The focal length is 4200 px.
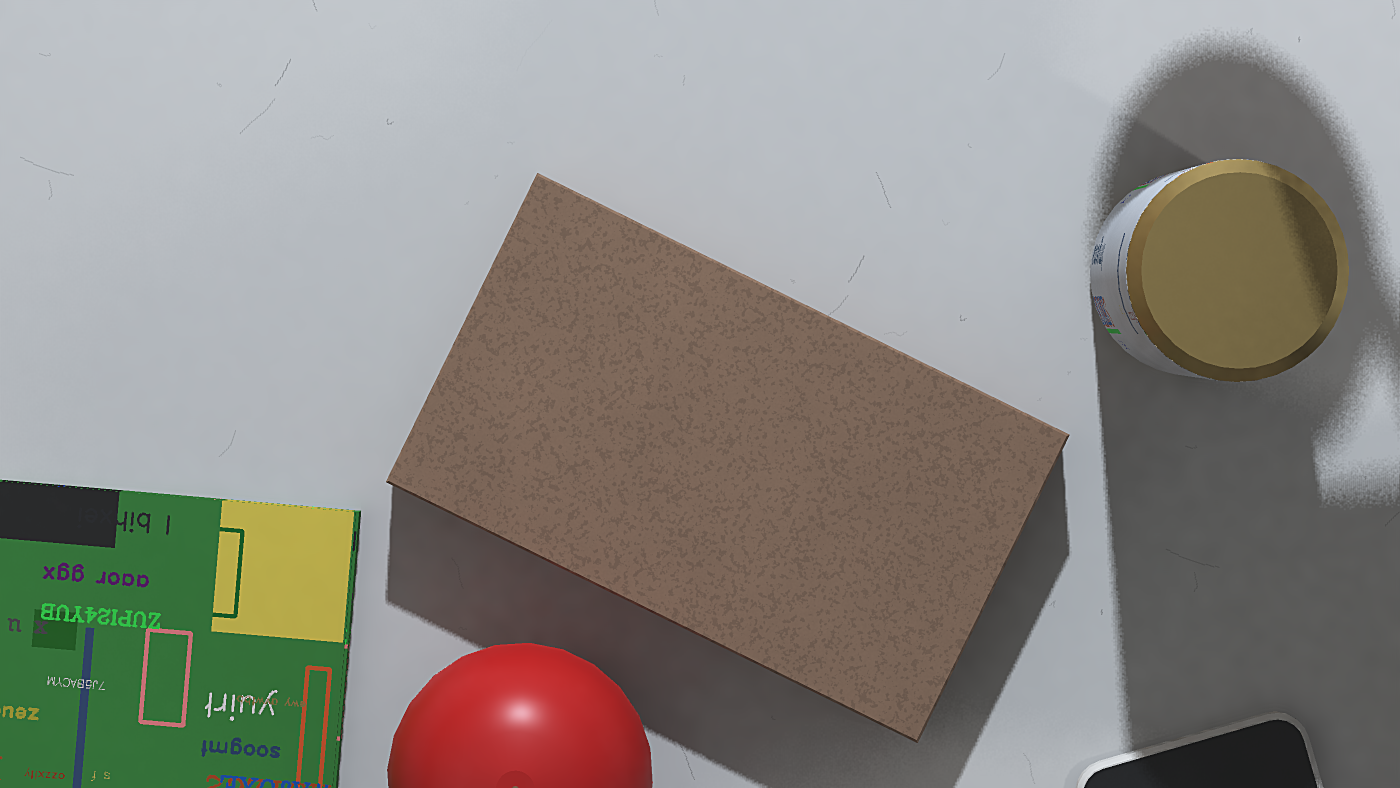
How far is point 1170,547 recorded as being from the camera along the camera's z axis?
53.66 inches

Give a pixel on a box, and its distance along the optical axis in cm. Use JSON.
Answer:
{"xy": [727, 458], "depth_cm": 132.9}

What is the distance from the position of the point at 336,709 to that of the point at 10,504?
0.407 ft

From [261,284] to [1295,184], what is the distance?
341 mm

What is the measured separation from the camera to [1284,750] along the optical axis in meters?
1.356

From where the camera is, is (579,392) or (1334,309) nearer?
(1334,309)

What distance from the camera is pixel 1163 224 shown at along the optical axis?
1239 mm

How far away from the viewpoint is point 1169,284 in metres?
1.239

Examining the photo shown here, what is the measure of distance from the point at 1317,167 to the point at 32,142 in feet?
1.366

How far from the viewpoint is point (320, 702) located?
1.354 m

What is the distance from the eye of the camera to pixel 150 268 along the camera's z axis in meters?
1.360

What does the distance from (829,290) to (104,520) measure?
24.6 cm

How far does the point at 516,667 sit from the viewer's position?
4.279 feet

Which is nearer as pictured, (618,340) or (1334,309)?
(1334,309)

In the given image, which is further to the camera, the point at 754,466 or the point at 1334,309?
the point at 754,466

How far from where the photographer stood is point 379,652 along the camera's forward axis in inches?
53.67

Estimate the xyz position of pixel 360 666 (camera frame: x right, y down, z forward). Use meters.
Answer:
(-0.110, 0.089, 1.363)

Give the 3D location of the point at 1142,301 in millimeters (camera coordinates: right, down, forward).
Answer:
(131, -27, 1240)
